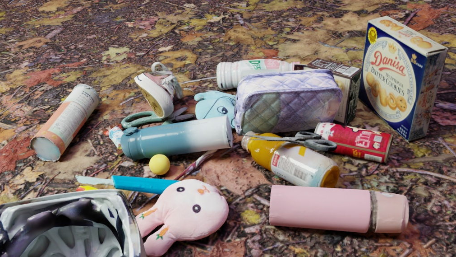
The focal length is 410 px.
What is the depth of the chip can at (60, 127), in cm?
94.5
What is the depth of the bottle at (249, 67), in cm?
99.6
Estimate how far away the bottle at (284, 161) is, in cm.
74.4
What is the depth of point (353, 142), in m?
0.743
